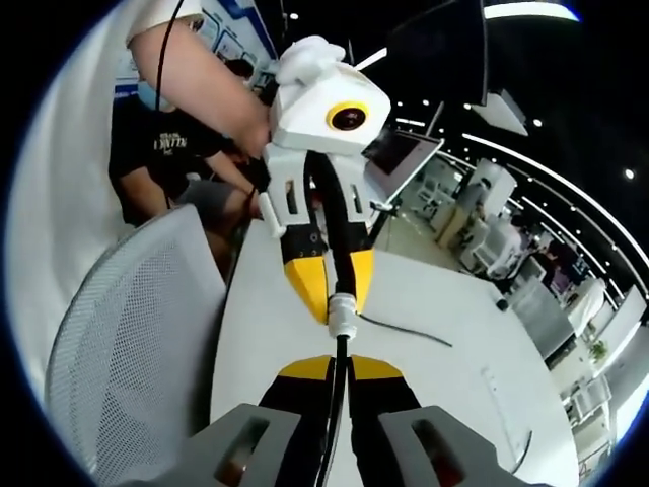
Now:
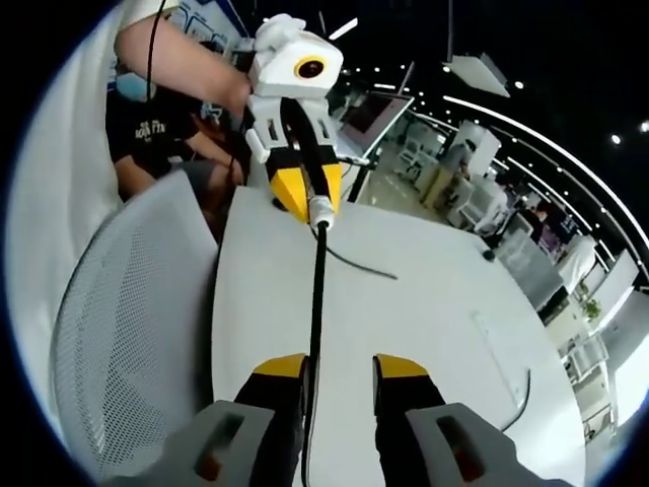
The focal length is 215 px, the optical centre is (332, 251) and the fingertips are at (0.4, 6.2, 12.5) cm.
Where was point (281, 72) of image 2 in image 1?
[309, 119]
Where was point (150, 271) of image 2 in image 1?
[152, 308]
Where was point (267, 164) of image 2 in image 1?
[281, 241]
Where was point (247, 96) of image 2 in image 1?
[264, 144]
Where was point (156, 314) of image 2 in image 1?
[158, 346]
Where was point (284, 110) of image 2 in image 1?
[309, 168]
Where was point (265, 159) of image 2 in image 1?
[279, 236]
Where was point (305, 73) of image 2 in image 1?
[341, 124]
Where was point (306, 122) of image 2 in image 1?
[336, 186]
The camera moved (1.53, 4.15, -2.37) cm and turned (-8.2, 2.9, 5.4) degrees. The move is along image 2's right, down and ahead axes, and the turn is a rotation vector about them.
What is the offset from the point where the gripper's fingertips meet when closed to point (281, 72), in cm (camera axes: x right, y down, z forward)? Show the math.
Match in image 1: (309, 119)
Lens distortion: too large to triangulate
Depth by eye ≈ 13.9 cm
Right of the camera ≈ -4.6 cm
Down from the camera ≈ -16.1 cm
From the fingertips = (right, down, depth) - fingertips = (-4.6, -16.1, 13.9) - (0.4, 6.2, 12.5) = (-5.0, -22.3, 1.4) cm
If I closed now, would that point be between the fingertips? no
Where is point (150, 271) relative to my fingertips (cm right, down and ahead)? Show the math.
Match in image 1: (152, 308)
Lens distortion: too large to triangulate
Depth by eye ≈ 18.2 cm
Right of the camera ≈ -21.1 cm
Down from the camera ≈ 2.3 cm
From the fingertips = (right, down, depth) - fingertips = (-21.1, 2.3, 18.2) - (0.4, 6.2, 12.5) = (-21.5, -3.9, 5.7) cm
If I closed now, would that point be between the fingertips? no
